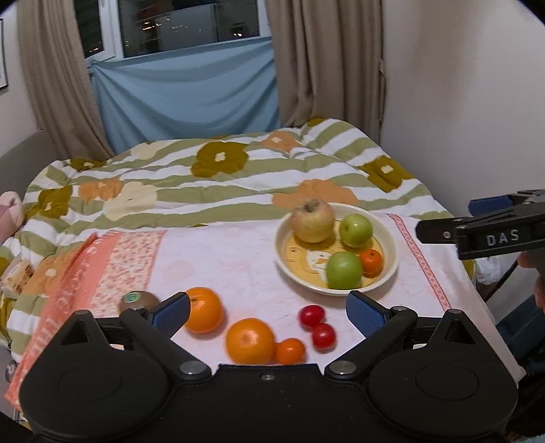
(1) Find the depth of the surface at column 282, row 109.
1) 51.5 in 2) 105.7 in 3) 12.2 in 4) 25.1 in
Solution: 1) 51.5 in
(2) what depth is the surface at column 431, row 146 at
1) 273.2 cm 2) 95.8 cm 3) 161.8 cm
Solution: 2) 95.8 cm
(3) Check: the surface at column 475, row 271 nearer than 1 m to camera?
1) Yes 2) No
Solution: 1) Yes
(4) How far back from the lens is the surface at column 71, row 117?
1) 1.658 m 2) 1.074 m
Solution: 2) 1.074 m
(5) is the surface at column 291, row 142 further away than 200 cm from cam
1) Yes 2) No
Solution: 2) No
